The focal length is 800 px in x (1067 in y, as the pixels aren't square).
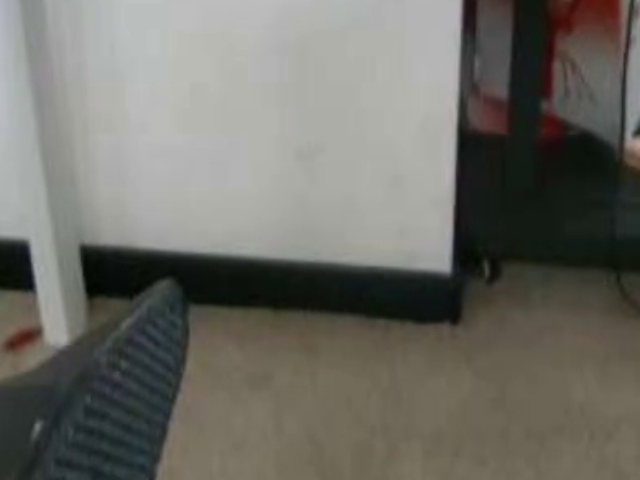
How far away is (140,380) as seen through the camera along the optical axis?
105 mm

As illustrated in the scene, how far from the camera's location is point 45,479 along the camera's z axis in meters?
0.085

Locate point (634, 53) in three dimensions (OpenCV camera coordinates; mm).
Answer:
(399, -176, 960)

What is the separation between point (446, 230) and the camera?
908mm

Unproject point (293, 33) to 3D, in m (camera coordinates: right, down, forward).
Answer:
(-0.022, -0.164, 0.862)

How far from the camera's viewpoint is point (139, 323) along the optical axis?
108 mm

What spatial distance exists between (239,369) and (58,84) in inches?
12.15

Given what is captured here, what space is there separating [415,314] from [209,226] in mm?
250

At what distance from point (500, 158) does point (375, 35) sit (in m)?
0.316

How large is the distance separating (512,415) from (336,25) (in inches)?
14.04

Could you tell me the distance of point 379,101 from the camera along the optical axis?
870 millimetres

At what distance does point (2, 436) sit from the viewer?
0.290ft

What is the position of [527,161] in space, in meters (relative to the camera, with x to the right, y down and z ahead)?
(0.264, -0.072, 0.978)

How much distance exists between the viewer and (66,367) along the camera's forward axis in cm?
9.8

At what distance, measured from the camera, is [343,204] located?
918 millimetres

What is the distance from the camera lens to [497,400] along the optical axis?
828 mm
